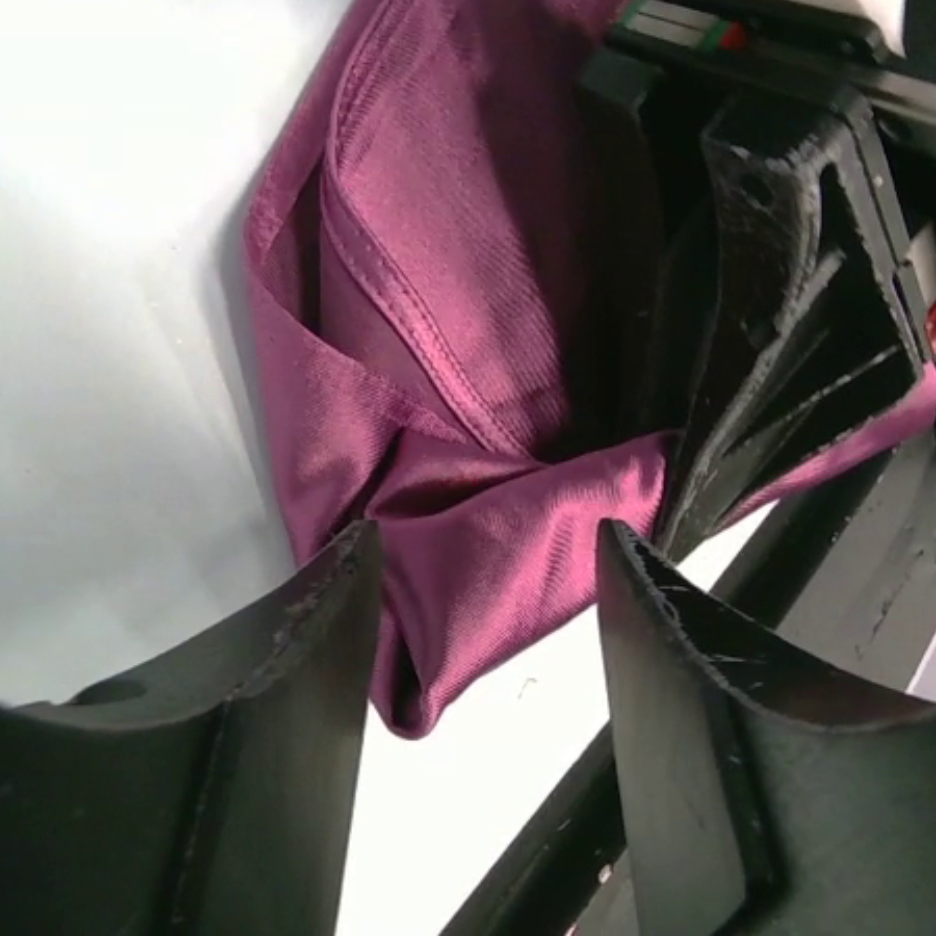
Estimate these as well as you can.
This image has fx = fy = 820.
how far left or right do the fingers have to go to be in line with the napkin located at column 448, row 313
Use inches. Count right as positive. Answer: -0.2
